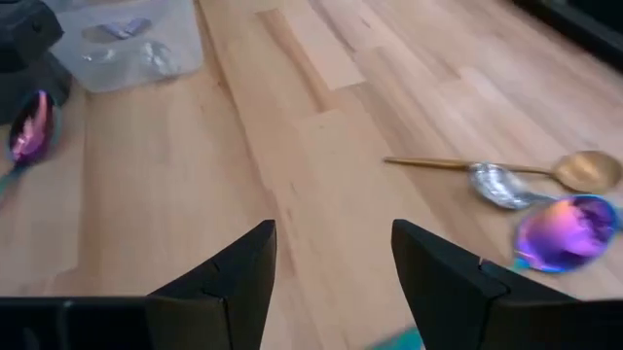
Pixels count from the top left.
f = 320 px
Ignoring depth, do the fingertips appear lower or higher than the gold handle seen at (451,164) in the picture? lower
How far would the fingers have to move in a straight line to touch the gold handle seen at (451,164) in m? 0.193
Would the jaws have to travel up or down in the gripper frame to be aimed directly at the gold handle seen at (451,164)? down
